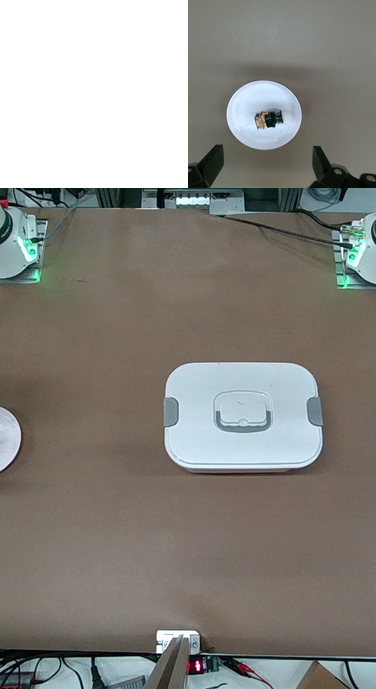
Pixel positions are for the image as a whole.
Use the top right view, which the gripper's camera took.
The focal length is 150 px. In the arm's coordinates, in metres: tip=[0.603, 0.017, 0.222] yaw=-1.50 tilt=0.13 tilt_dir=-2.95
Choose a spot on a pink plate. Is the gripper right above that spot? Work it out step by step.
Pink plate: at (264, 95)
Where the gripper would land: (272, 96)
Offset right in the picture ≈ -0.020 m
Offset up in the picture ≈ 0.003 m
Picture right, in the arm's axes = (cos(yaw), sin(yaw)) = (cos(-1.50), sin(-1.50)) = (0.071, -0.997)
Picture up, in the arm's axes = (-sin(yaw), cos(yaw)) = (0.997, 0.071)
Move = offset right * picture right + offset up * picture up = -0.020 * (0.071, -0.997) + 0.003 * (0.997, 0.071) = (0.002, 0.020) m
New position = tip + move = (0.603, 0.017) + (0.002, 0.020) = (0.605, 0.037) m
Length of the move = sqrt(0.002^2 + 0.020^2) = 0.02010 m
Lined up (within 0.02 m)? 0.02010 >= 0.02, so no
